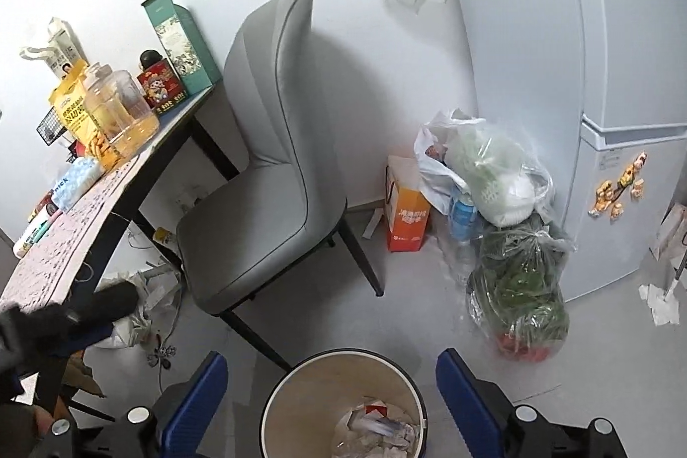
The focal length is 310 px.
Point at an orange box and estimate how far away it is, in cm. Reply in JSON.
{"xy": [406, 205], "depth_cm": 89.2}
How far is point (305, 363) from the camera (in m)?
0.456
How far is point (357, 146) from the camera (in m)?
0.967
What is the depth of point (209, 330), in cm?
115.2
